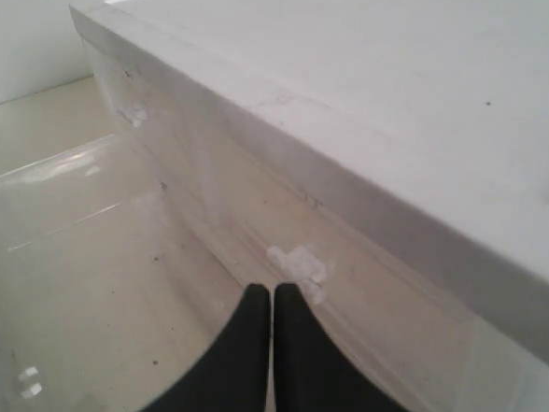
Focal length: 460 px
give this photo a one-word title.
ledge
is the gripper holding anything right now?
no, the dark fingers at the bottom don't seem to be holding anything.
Determine the distance from pixel <382, 196> to the spot at <297, 263>. (in millimetres) Roughly is fine.
about 54 millimetres
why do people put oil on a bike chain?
oil cuts down friction and helps keep the chain from rusting.
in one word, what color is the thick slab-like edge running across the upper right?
white
